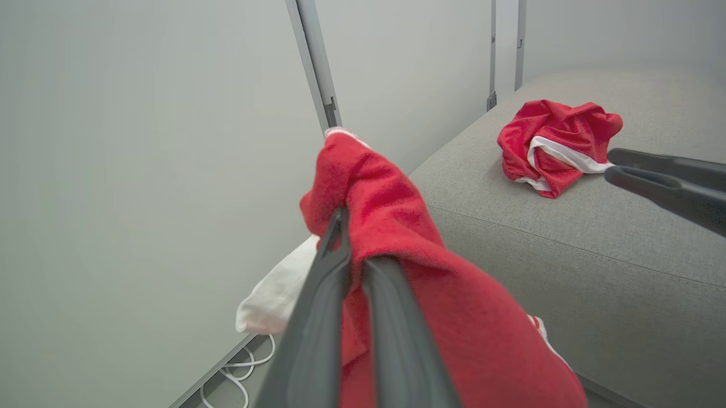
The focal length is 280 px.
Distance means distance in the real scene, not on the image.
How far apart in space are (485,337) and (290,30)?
663 millimetres

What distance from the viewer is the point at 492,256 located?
430mm

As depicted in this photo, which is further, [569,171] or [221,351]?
[221,351]

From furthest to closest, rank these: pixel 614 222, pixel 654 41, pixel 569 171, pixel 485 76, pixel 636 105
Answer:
pixel 485 76 > pixel 654 41 > pixel 636 105 > pixel 569 171 > pixel 614 222

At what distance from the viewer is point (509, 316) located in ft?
0.292

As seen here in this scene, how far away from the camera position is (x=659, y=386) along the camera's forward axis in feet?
1.059

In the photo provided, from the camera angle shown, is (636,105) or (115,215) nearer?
(115,215)

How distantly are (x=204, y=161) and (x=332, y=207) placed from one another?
1.652 ft

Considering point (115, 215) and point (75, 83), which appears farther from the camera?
point (115, 215)

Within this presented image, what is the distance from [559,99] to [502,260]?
0.551 m

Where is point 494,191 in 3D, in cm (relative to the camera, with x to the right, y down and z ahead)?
(22.3, -0.8, 46.4)

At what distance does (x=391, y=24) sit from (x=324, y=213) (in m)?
0.870

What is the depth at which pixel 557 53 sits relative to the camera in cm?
117.6

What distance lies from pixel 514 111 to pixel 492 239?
477mm

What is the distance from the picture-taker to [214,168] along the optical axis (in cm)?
52.9

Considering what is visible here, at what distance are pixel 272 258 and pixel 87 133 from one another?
0.411m

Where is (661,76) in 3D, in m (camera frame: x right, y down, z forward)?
(0.836, -0.335, 0.723)

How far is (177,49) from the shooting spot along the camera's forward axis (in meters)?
0.446

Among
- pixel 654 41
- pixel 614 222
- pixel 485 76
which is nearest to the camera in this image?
pixel 614 222

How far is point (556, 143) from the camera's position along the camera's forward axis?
401mm

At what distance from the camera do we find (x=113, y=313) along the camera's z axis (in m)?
0.448

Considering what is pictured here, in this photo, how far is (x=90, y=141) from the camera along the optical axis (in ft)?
1.280

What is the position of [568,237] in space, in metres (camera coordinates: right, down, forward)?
(0.278, 0.056, 0.366)
